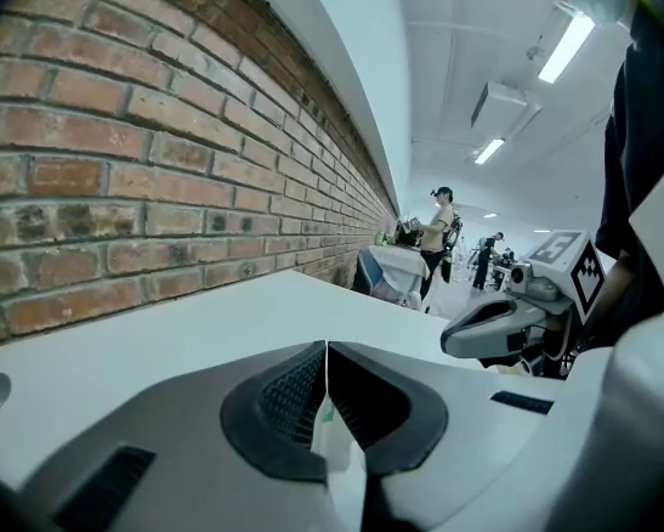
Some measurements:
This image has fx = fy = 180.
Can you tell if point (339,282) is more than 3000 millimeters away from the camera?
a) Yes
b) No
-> b
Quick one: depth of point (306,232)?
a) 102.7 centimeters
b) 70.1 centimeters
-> b
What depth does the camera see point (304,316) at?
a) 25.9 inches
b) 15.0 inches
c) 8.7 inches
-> b
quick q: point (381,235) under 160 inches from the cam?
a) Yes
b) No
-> a
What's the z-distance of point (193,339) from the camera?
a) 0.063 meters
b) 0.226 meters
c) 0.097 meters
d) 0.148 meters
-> b
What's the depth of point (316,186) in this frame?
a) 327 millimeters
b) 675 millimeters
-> b
